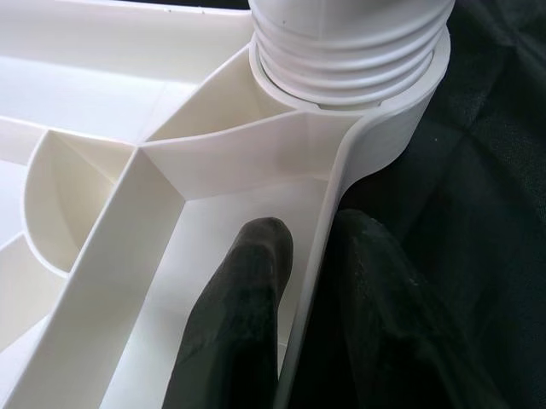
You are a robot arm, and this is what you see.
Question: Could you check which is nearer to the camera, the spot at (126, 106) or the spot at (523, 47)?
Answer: spot at (523, 47)

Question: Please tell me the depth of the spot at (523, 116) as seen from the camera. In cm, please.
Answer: 12.5

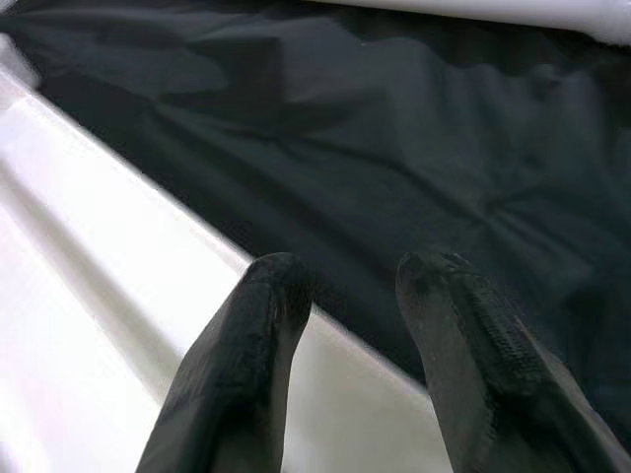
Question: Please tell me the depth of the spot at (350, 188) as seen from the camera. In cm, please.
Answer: 19.9

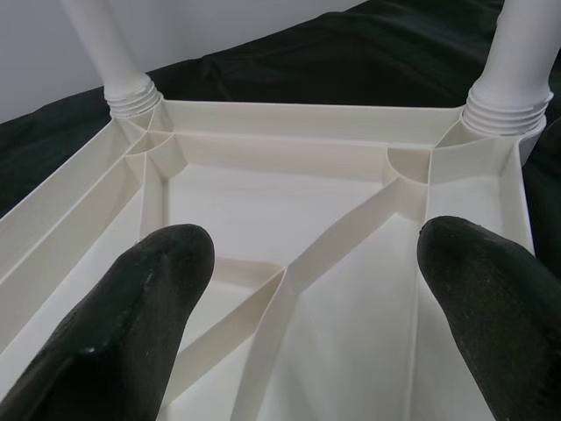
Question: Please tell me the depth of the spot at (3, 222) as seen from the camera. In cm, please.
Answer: 26.0

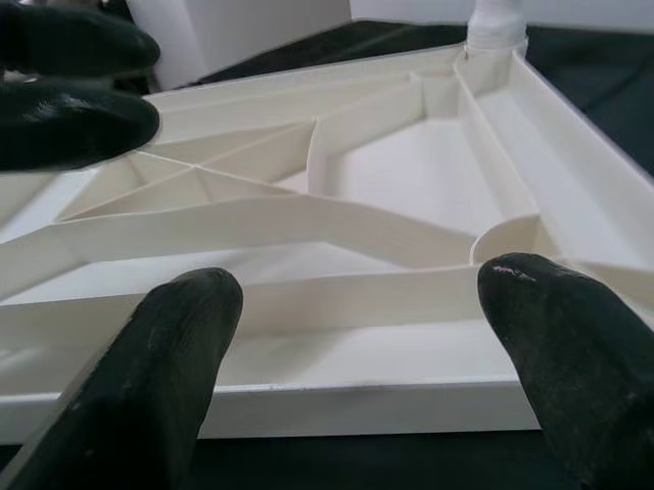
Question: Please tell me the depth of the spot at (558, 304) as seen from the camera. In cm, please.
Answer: 7.1

